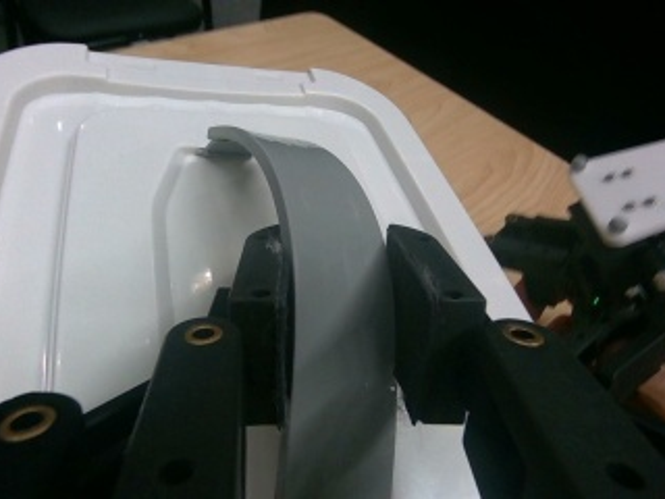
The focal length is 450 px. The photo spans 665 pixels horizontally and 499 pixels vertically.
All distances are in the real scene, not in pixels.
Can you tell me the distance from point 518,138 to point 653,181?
0.34 meters

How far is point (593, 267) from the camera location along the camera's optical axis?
24.1 cm

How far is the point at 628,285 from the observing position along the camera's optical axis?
8.73 inches

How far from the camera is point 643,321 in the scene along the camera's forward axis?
0.714 ft

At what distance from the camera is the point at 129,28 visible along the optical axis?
2.962 ft

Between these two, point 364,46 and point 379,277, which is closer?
point 379,277

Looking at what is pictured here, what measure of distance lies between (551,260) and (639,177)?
0.223 ft

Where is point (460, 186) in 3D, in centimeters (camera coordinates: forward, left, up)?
(43.5, -11.9, 6.0)

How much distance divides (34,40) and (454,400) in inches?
43.01

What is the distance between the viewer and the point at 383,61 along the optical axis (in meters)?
0.57

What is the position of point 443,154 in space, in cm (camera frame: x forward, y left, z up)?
(46.4, -11.1, 9.5)

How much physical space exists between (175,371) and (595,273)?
235 millimetres

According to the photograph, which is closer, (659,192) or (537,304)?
(659,192)

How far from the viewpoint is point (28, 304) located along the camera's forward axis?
104mm

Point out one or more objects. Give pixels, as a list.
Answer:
- grey handle (327, 258)
- white lid (11, 208)

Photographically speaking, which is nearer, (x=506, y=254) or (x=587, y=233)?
(x=587, y=233)

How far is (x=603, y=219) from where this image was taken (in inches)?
7.76

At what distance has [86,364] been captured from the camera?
0.10 m
